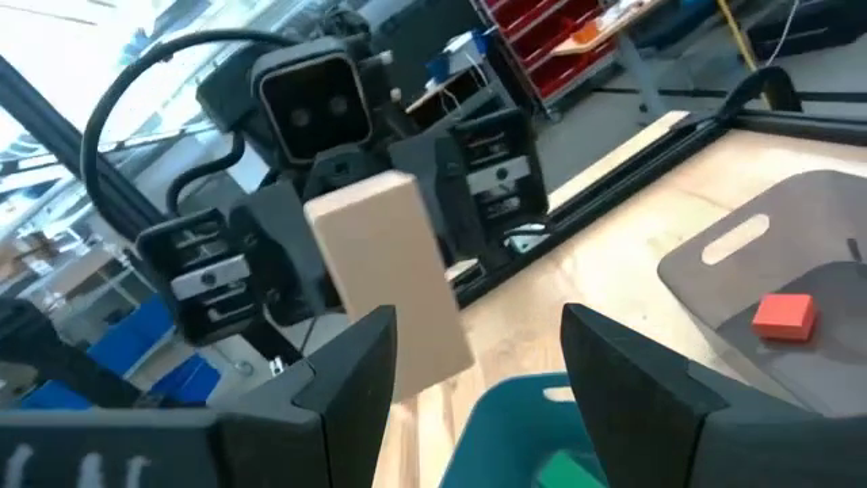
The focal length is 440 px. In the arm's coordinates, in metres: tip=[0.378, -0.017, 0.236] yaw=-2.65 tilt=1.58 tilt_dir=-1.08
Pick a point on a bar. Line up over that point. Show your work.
Bar: pixel (390, 282)
Where the gripper would land: below the picture
Offset right in the picture ≈ -0.016 m
Offset up in the picture ≈ 0.015 m
Picture right, in the arm's axes = (cos(yaw), sin(yaw)) = (cos(-2.65), sin(-2.65)) = (-0.882, -0.472)
Picture up, in the arm's axes = (-sin(yaw), cos(yaw)) = (0.472, -0.882)
Move = offset right × picture right + offset up × picture up = -0.016 × (-0.882, -0.472) + 0.015 × (0.472, -0.882) = (0.021, -0.006) m
New position = tip + move = (0.378, -0.017) + (0.021, -0.006) = (0.399, -0.023) m
Distance to move = √(0.021² + (-0.006)²) = 0.022 m
Lined up before the move (within 0.02 m)? 0.022 ≥ 0.02, so no
